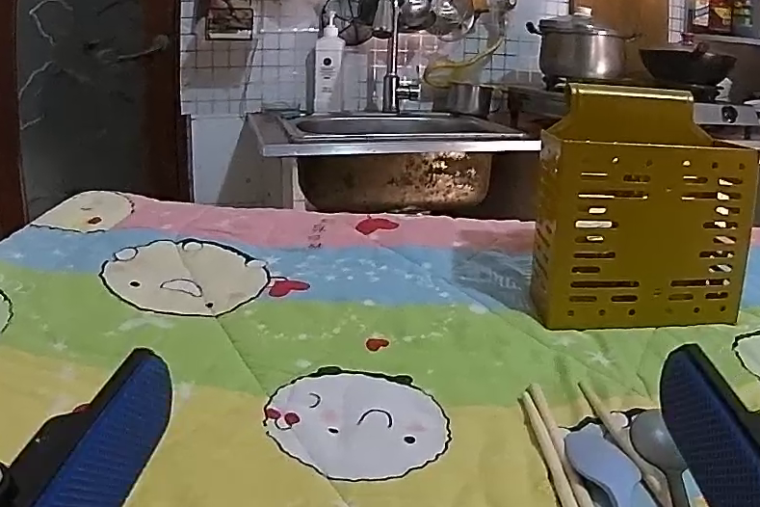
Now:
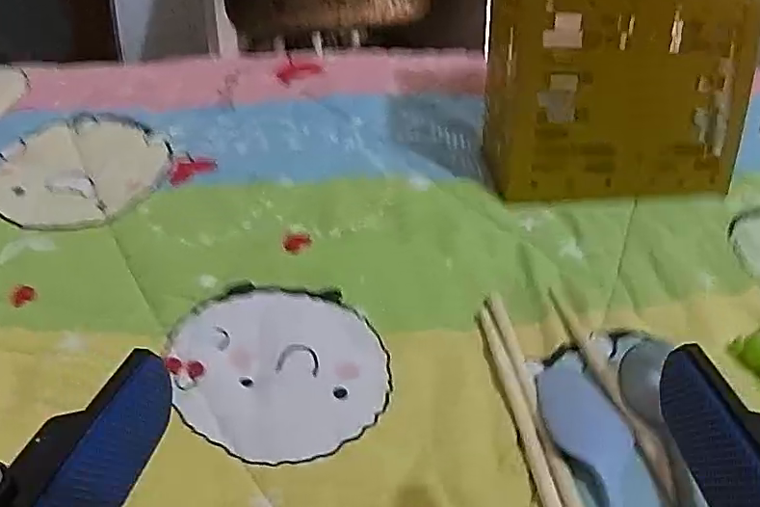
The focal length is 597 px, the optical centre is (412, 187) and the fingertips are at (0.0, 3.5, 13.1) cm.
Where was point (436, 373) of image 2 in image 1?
[485, 432]
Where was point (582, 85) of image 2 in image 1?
[610, 229]
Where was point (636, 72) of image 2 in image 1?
[654, 217]
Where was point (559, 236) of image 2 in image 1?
[590, 349]
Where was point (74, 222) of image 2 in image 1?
[187, 312]
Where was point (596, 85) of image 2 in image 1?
[621, 229]
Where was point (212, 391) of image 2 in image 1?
[304, 433]
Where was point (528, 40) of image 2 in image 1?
[565, 194]
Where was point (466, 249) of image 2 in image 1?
[514, 355]
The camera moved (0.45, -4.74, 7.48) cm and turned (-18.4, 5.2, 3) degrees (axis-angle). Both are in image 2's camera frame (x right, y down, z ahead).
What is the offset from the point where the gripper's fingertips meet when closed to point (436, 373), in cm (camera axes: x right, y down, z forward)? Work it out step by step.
In image 1: (485, 432)
Lens distortion: too large to triangulate
Depth ≈ 22.9 cm
Right of the camera ≈ 1.0 cm
Down from the camera ≈ 7.4 cm
Offset = (right, down, depth) - fingertips = (1.0, 7.4, 22.9) - (0.0, 3.5, 13.1) = (1.0, 3.9, 9.8) cm
Would the fingertips close on that exact spot? no
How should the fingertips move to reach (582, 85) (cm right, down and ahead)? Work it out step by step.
In image 1: (610, 229)
Lens distortion: too large to triangulate
Depth ≈ 30.4 cm
Right of the camera ≈ 9.0 cm
Down from the camera ≈ -5.4 cm
Offset = (right, down, depth) - fingertips = (9.0, -5.4, 30.4) - (0.0, 3.5, 13.1) = (9.0, -8.9, 17.3) cm
Would the fingertips close on that exact spot? no
